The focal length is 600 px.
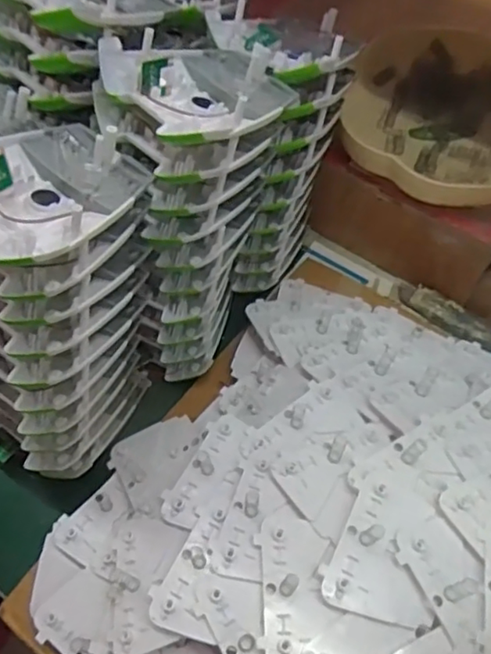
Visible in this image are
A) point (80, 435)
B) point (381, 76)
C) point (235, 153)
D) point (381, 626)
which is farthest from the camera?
point (381, 76)

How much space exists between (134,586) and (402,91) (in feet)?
1.576

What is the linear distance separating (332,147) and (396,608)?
1.203 ft

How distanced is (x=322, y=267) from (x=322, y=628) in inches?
13.45

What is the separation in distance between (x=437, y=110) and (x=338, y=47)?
0.603 feet

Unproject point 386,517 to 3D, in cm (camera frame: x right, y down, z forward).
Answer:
(8.5, 11.5, 36.1)

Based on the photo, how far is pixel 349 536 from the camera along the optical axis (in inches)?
14.04

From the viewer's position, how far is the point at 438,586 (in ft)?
1.124

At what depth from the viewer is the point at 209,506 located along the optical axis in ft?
1.265

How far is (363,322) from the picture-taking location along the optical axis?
0.492 meters

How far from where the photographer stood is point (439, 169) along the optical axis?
0.522 meters

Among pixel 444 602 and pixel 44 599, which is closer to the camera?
pixel 444 602

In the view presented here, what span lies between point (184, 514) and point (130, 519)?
0.045 meters

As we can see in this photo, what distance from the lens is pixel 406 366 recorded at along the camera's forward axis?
0.455m

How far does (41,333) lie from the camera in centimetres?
35.5

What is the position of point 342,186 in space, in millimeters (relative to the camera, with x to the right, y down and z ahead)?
(88, -126, 552)

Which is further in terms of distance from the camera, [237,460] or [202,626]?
[237,460]

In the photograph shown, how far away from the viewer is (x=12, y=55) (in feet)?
1.385

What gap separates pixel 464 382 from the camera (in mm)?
456

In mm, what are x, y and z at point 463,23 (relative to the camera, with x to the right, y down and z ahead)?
(235, -328, 671)

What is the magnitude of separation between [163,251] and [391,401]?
0.631 ft

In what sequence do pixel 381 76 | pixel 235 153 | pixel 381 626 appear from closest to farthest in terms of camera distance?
pixel 381 626 < pixel 235 153 < pixel 381 76

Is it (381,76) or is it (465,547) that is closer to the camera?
(465,547)
